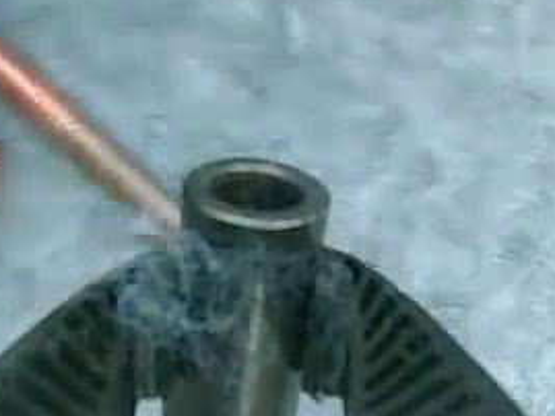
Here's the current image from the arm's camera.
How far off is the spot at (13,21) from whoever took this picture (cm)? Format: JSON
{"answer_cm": 20.5}

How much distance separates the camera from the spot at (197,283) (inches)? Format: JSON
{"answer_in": 4.4}

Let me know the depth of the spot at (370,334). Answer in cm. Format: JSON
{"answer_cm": 11.1}

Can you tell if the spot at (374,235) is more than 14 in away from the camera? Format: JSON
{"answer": false}

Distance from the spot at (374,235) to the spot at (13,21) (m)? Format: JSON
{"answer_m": 0.093}

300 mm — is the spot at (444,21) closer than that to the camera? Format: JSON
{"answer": true}

